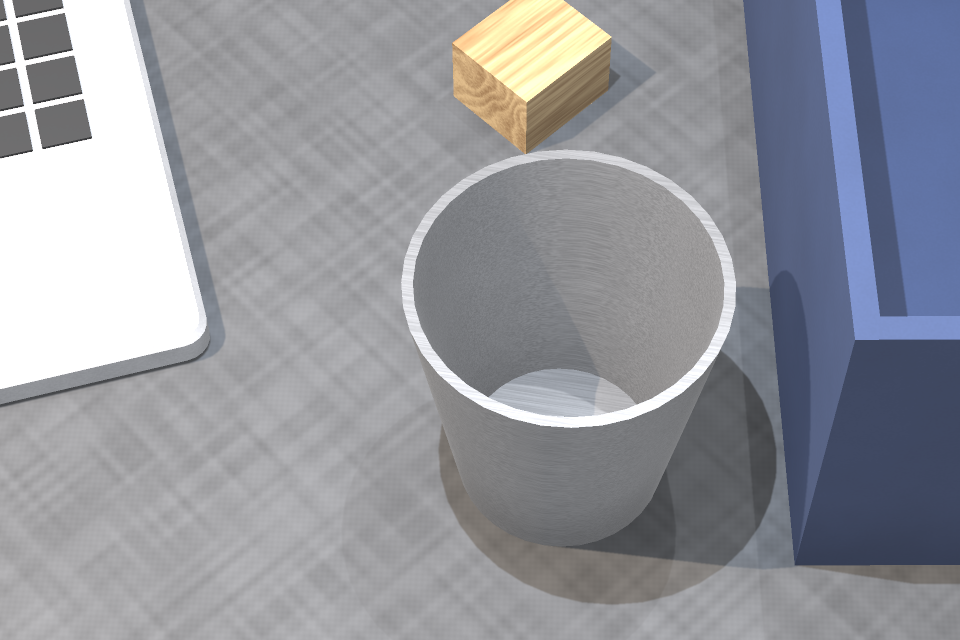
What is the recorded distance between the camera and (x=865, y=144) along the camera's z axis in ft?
2.191

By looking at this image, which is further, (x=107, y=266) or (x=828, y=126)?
(x=107, y=266)

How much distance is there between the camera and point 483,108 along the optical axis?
2.208ft

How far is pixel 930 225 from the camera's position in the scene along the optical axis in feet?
2.133

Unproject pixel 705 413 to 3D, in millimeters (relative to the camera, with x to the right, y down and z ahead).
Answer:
(67, 28, 617)

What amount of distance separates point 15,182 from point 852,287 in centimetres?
28.3

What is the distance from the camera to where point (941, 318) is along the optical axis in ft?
1.615

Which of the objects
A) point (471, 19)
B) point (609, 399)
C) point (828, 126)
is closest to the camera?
point (828, 126)

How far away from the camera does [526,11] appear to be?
0.668 m

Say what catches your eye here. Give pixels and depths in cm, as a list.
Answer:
- block (531, 68): 65.5 cm

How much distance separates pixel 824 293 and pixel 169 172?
0.741ft

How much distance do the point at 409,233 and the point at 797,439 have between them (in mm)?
145

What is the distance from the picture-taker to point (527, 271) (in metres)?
0.587

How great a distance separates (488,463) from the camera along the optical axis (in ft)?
1.808

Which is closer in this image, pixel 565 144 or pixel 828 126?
pixel 828 126

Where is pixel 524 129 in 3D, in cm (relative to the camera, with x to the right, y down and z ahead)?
(1.4, -6.1, 66.0)

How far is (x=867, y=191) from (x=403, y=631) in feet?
0.682

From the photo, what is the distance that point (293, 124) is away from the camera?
26.69 inches
